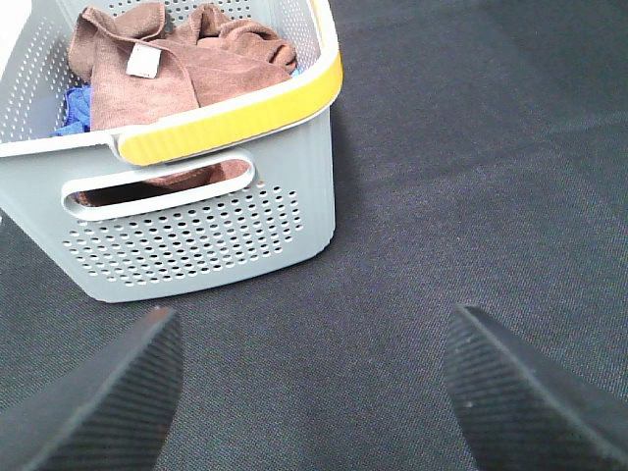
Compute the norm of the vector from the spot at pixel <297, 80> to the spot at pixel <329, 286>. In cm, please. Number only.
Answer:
19.5
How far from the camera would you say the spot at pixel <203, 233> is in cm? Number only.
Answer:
35.8
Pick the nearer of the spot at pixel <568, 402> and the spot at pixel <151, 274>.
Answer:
spot at pixel <568, 402>
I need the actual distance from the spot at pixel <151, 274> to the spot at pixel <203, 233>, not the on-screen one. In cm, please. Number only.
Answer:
6.5
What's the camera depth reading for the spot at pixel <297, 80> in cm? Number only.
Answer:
28.2
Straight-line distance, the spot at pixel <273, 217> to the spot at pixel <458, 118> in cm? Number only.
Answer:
27.8
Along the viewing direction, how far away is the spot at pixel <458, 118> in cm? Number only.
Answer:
53.6
